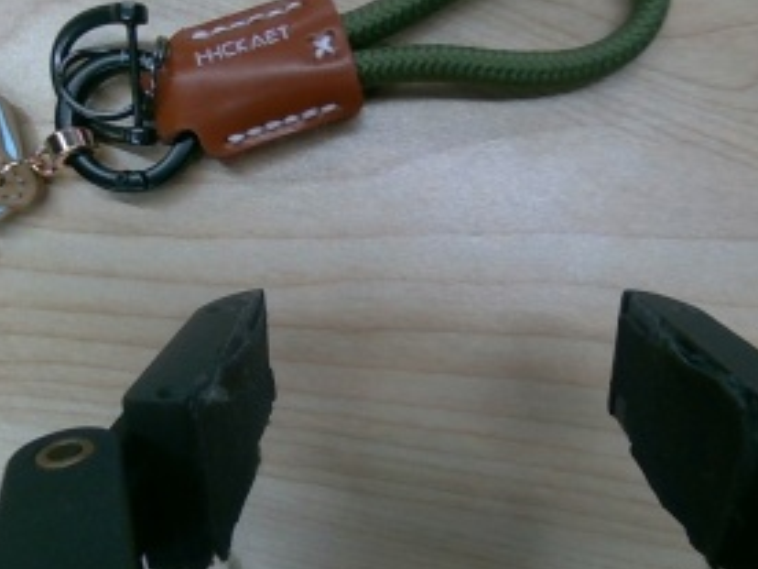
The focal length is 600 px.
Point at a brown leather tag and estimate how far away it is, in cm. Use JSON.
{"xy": [256, 75], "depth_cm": 11.0}
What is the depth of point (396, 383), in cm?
12.4
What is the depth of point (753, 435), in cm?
6.6
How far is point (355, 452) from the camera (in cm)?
12.4
